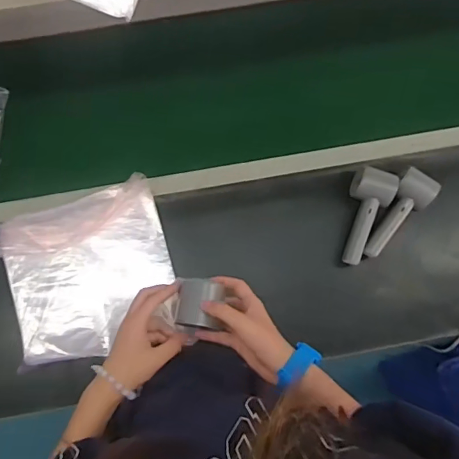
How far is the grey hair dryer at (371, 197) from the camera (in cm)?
76.9
